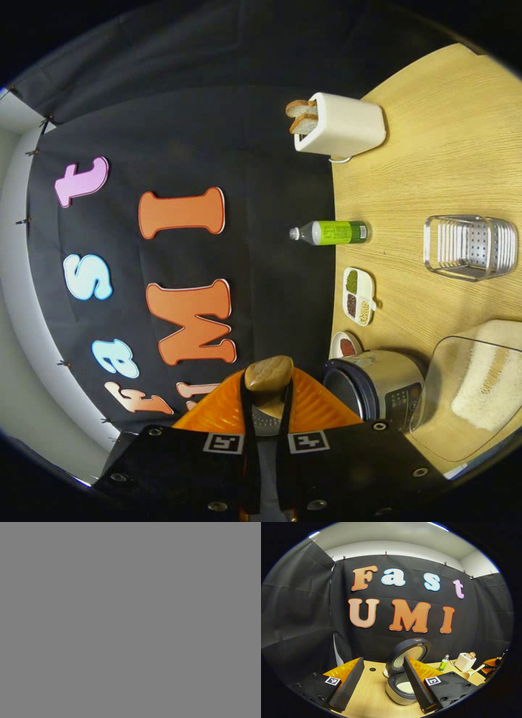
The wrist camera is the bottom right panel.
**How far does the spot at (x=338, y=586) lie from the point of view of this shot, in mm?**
The camera is 806 mm from the spot at (x=338, y=586).

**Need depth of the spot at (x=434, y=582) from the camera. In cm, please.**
About 78.2 cm from the camera.

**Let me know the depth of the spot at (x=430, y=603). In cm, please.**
Approximately 79.6 cm.

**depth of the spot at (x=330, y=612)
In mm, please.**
The camera is 826 mm from the spot at (x=330, y=612).

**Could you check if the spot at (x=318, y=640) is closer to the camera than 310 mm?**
No.

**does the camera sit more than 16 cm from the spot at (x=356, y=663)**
No.

